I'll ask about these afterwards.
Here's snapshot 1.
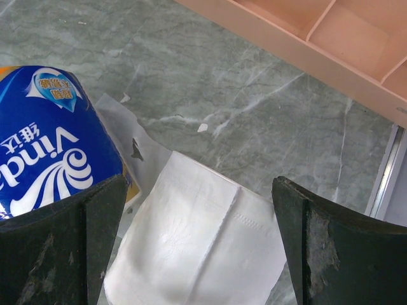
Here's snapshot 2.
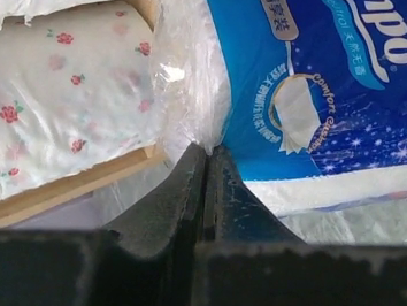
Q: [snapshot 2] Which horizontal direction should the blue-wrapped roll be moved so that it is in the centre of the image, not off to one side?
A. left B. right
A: A
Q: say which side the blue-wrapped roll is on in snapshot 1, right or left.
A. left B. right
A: A
